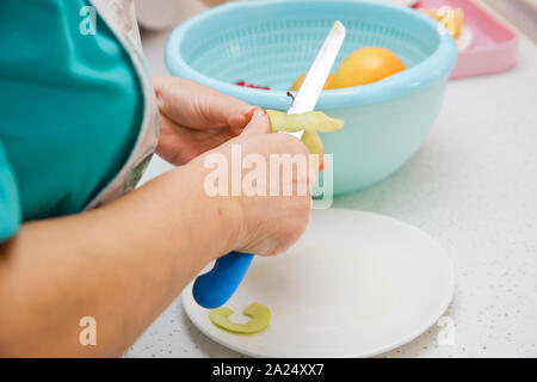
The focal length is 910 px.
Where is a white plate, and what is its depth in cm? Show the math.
Pixel: (340, 290)
Endpoints: (195, 324), (450, 264)
Span in the image = sqrt((450 - 195)^2 + (324 - 264)^2) = 262 px
Physical span: about 21.8 cm
Distance from the camera = focal length * physical span / span in the image = 910 * 21.8 / 262 = 75.7 cm
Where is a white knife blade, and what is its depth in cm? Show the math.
Pixel: (318, 73)
Endpoints: (289, 133), (341, 24)
Span in the image = sqrt((341 - 289)^2 + (133 - 24)^2) = 121 px
Physical span: about 9.3 cm
Distance from the camera = focal length * physical span / span in the image = 910 * 9.3 / 121 = 69.9 cm
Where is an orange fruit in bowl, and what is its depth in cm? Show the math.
Pixel: (366, 67)
Endpoints: (334, 76), (399, 59)
Span in the image = sqrt((399 - 334)^2 + (76 - 59)^2) = 67 px
Physical span: about 6.4 cm
Distance from the camera = focal length * physical span / span in the image = 910 * 6.4 / 67 = 86.9 cm
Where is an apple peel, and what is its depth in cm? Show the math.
Pixel: (303, 122)
Endpoints: (271, 119), (343, 124)
Span in the image = sqrt((343 - 271)^2 + (124 - 119)^2) = 72 px
Physical span: about 5.2 cm
Distance from the camera = focal length * physical span / span in the image = 910 * 5.2 / 72 = 65.7 cm
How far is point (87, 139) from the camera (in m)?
0.529
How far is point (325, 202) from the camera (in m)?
0.875
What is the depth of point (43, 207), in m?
0.531
